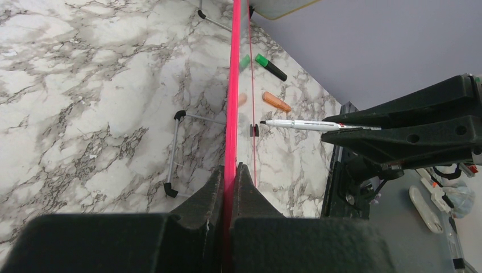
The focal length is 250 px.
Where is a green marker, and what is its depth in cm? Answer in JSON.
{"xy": [261, 60], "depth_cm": 66.0}
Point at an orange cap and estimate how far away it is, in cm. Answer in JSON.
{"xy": [270, 99], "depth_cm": 59.9}
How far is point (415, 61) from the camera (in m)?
0.709
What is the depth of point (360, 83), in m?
0.806
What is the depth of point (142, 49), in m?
0.464
